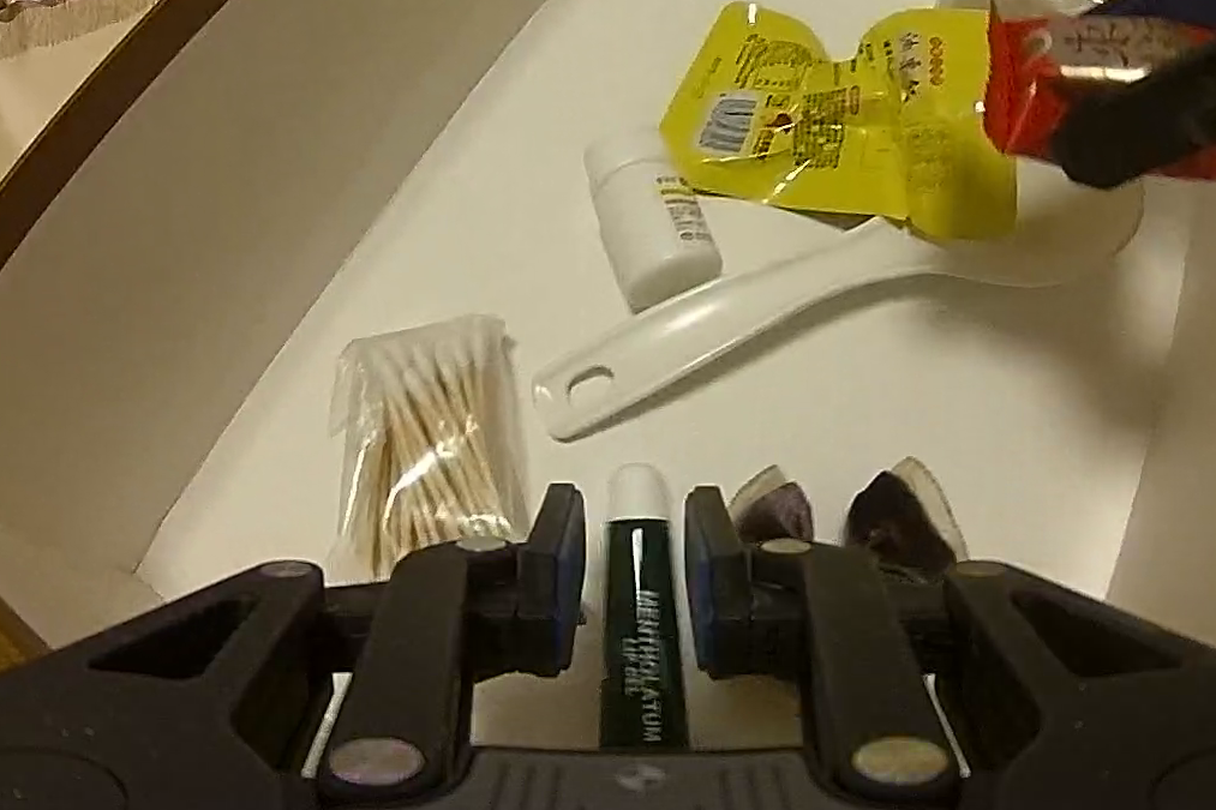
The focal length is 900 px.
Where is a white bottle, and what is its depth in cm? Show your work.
Pixel: (654, 221)
Opposite edges: (599, 234), (696, 195)
Size in the image = √((696 - 599)² + (234 - 195)²) = 105 px
Actual size ≈ 2.8 cm
Distance = focal length × actual size / size in the image = 900 × 2.8 / 105 = 24.0 cm
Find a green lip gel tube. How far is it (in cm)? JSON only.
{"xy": [642, 605], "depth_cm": 19.7}
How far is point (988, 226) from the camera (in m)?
0.240
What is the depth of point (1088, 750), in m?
0.056
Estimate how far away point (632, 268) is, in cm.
23.5
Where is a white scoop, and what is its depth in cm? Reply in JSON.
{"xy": [720, 317], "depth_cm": 23.1}
